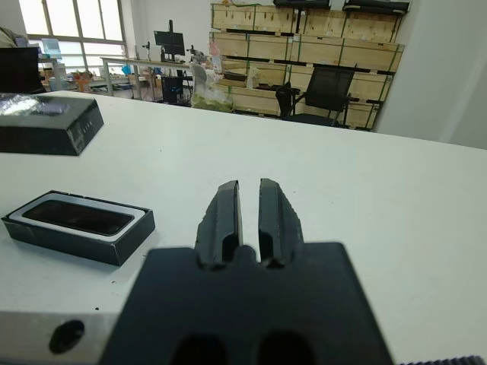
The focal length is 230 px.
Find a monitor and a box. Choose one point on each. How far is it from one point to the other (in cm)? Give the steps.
Monitor: pixel (173, 42), depth ~ 332.0 cm
Box: pixel (80, 226), depth ~ 17.4 cm
Offset across the image ~ 250.4 cm
Depth offset = 332.0 - 17.4 = 314.6 cm
Distance = sqrt(offset across the image**2 + depth offset**2) = sqrt(250.4**2 + 314.6**2) = 402.1 cm
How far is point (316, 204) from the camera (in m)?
0.28
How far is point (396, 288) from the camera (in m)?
0.17
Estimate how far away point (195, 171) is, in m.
0.33
